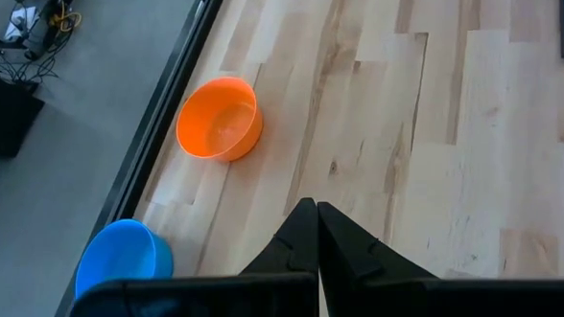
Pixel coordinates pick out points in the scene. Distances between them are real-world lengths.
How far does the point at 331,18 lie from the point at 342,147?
215mm

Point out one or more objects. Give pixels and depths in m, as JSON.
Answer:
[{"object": "blue bowl", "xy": [126, 258], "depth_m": 0.421}, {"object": "orange bowl", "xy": [220, 129], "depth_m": 0.457}]

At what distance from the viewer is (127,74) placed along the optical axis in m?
2.204

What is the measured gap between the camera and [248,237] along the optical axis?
1.235 ft

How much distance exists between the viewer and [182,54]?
20.79 inches

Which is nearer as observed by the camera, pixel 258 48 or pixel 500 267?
pixel 500 267

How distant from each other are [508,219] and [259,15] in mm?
459

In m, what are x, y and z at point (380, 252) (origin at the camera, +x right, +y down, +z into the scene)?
(0.022, 0.021, 0.068)

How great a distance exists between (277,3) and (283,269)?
53.9cm

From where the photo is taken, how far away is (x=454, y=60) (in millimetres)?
364

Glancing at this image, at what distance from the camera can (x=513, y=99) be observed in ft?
1.059

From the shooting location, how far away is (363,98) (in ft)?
1.283

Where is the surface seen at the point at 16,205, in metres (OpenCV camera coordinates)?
(-1.757, 0.312, 2.090)

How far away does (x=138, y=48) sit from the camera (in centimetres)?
227.4

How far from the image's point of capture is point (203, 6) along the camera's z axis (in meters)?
0.566

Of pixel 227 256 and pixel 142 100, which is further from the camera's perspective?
pixel 142 100

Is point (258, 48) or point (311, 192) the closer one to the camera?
point (311, 192)

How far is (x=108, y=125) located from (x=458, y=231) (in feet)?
7.276
